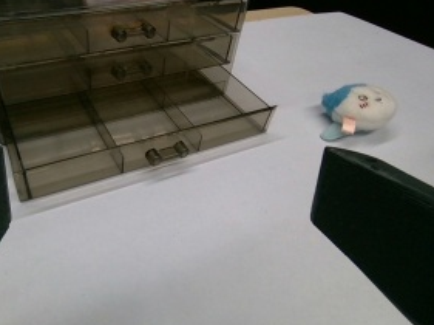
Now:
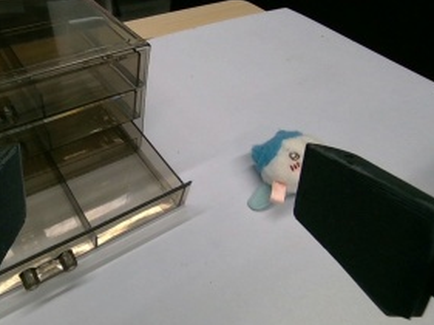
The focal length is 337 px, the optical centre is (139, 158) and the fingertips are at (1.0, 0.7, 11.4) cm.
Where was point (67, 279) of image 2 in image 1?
[177, 167]
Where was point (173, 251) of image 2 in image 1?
[261, 160]
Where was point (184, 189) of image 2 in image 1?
[270, 112]
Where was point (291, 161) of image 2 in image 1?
[360, 101]
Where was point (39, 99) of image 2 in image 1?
[167, 24]
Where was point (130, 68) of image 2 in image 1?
[228, 19]
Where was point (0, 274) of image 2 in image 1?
[131, 144]
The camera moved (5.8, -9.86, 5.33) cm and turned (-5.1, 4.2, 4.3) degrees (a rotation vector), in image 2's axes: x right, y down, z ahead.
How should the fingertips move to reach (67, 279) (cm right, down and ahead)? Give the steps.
Match in image 1: (177, 167)
Lens distortion: small
With the camera's turn undone = (177, 167) rotated by (5.1, -4.2, -4.3) degrees = (152, 135)
Disparity in y = 135 − 279 = -144 px
Pixels from centre = 135 − 158 = -23 px
Depth = (focal length × move down − pixels from centre × move ahead) / disparity = (337 × (-9.86) − (-23) × 5.33) / (-144) = (-3322.82 − (-122.59)) / (-144) = -3200.23 / (-144) = 22.2 cm
Right of the camera = (x − centre x) × depth / focal length = (67 − 139) × 22.2 / 337 = -4.7 cm
Down from the camera = (y − centre y) × depth / focal length = (279 − 158) × 22.2 / 337 = 8.0 cm
From the fingertips = (right, down, depth) − fingertips = (-4.7, 8.0, 22.2) − (1.0, 0.7, 11.4) = (-5.7, 7.3, 10.8) cm
Between the fingers? no
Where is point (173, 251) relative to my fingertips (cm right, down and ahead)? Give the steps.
Match in image 1: (261, 160)
Lens distortion: small
With the camera's turn undone = (261, 160) rotated by (5.1, -4.2, -4.3) degrees = (233, 122)
Disparity in y = 122 − 251 = -129 px
Pixels from centre = 122 − 158 = -36 px
Depth = (focal length × move down − pixels from centre × move ahead) / disparity = (337 × (-9.86) − (-36) × 5.33) / (-129) = (-3322.82 − (-191.88)) / (-129) = -3130.94 / (-129) = 24.3 cm
Right of the camera = (x − centre x) × depth / focal length = (173 − 139) × 24.3 / 337 = 2.5 cm
Down from the camera = (y − centre y) × depth / focal length = (251 − 158) × 24.3 / 337 = 6.7 cm
From the fingertips = (right, down, depth) − fingertips = (2.5, 6.7, 24.3) − (1.0, 0.7, 11.4) = (1.5, 6.0, 12.9) cm
Between the fingers? no
